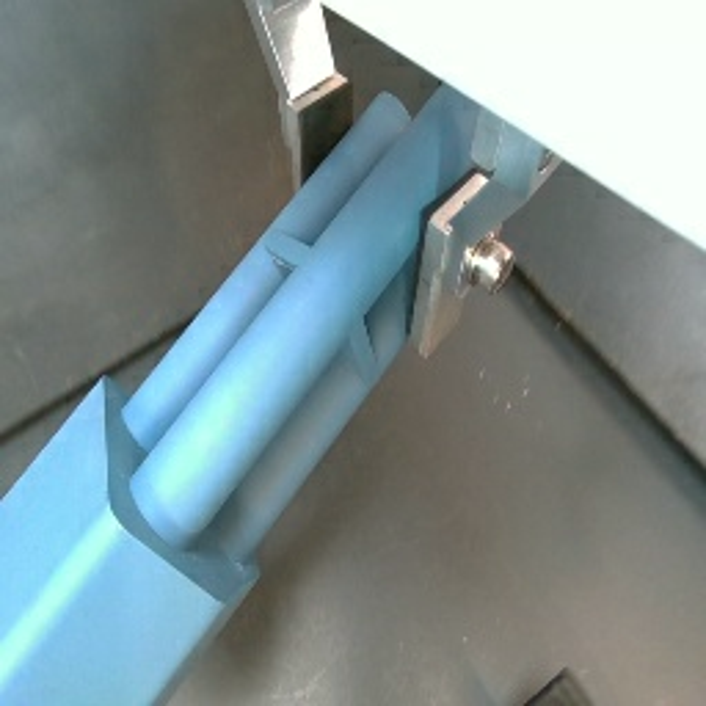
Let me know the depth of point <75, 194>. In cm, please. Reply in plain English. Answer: 21.3 cm.
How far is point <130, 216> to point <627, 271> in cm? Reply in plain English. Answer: ~26.4 cm
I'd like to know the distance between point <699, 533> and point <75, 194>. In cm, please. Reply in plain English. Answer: My estimate is 32.6 cm.
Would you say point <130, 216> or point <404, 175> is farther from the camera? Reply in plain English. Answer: It would be point <130, 216>.
